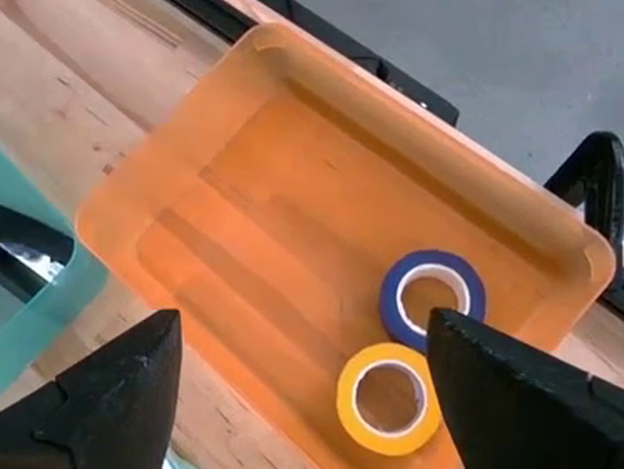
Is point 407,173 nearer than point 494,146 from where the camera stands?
Yes

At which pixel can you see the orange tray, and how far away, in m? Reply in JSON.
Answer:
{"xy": [268, 186], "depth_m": 0.386}

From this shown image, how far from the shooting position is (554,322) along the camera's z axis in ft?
1.052

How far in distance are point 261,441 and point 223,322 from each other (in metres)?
0.079

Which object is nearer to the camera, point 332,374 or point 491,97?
point 332,374

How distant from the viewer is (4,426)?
0.194 ft

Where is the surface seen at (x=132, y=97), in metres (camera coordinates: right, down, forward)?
(-0.142, -0.108, 0.419)

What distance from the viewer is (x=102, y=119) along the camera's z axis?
416mm

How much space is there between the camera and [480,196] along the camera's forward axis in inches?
13.84

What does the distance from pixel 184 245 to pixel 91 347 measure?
0.095 m

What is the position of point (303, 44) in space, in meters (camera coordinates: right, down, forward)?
(-0.006, -0.123, 0.354)

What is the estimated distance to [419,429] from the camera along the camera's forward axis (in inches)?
12.08

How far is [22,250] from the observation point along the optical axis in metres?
0.359

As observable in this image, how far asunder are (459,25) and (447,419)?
1.481 meters

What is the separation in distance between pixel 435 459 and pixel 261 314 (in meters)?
0.136

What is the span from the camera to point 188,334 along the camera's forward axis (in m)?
0.359

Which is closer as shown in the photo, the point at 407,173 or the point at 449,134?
the point at 449,134

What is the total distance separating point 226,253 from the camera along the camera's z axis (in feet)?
1.228
